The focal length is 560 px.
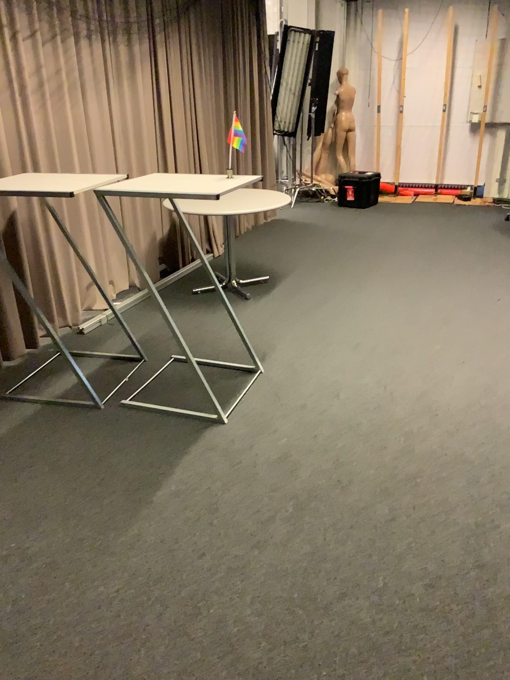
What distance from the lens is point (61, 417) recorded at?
2.83 meters

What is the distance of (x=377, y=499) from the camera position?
2.21m

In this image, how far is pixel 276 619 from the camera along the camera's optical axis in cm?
172

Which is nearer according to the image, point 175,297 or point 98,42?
point 98,42

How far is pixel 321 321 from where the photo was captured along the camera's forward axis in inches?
154

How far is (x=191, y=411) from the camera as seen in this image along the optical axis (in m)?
2.86

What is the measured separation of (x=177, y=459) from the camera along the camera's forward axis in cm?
249

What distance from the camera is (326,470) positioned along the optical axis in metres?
2.40

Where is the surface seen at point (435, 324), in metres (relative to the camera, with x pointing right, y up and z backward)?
(1.24, 0.06, -3.86)

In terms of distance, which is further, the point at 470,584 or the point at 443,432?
the point at 443,432

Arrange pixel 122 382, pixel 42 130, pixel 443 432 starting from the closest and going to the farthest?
1. pixel 443 432
2. pixel 122 382
3. pixel 42 130

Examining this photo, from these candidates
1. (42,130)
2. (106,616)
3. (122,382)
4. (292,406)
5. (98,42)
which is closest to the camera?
(106,616)

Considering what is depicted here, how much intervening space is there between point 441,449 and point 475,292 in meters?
2.27

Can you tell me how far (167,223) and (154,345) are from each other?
1619 millimetres

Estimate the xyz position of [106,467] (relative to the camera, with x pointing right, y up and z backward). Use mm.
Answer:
(-637, -583, -2438)

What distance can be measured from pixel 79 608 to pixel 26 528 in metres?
0.46

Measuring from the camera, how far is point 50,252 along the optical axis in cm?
362

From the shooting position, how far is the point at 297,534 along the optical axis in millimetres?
2047

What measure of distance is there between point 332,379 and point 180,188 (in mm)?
1301

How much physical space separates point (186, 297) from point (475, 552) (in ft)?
9.86

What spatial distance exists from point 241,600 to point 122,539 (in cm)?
51

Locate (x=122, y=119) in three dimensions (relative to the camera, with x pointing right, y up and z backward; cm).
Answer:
(-97, 157, -417)

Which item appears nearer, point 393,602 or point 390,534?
point 393,602
